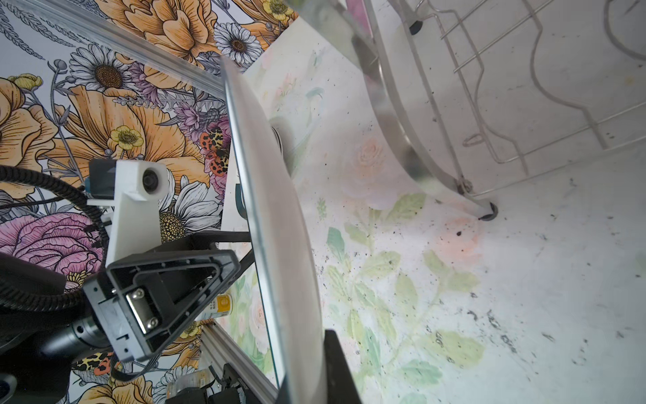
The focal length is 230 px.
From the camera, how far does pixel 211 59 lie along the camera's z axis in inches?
25.75

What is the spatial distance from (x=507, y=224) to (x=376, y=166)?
151 mm

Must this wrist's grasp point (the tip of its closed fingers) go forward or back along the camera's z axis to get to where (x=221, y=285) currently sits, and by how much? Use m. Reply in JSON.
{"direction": "forward", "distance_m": 0.067}

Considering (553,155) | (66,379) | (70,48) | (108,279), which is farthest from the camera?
(70,48)

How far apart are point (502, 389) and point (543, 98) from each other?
227mm

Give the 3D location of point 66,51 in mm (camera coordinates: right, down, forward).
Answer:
(-588, -360, 534)

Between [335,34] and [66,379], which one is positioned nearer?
[335,34]

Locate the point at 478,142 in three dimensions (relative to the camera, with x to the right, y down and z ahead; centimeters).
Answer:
(15.6, -6.4, 21.7)

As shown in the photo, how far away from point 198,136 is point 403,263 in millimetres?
724

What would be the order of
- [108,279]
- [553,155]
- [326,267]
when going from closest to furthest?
1. [108,279]
2. [553,155]
3. [326,267]

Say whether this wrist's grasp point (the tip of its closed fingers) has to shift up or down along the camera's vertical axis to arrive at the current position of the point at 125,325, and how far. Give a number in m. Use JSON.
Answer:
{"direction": "down", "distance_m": 0.019}

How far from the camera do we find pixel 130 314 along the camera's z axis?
0.15m

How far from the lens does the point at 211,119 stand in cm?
74.8

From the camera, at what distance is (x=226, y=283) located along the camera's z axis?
16.3 centimetres

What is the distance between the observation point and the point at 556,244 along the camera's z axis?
0.17 m

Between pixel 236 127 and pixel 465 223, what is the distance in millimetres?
227

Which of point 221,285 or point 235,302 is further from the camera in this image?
point 235,302

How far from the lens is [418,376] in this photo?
23.4 centimetres

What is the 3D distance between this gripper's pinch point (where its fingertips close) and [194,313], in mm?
109

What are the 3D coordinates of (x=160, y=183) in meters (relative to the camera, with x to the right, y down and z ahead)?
(-0.144, -0.027, 0.209)

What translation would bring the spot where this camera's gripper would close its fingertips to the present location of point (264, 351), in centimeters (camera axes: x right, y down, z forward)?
(-10.3, 20.5, 35.7)

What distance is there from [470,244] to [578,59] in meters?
0.15

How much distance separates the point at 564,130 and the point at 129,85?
2.828 ft

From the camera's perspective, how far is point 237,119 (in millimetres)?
69

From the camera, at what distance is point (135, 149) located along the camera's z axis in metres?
0.62

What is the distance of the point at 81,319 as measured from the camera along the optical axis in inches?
7.20

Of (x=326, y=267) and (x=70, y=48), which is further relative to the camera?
(x=70, y=48)
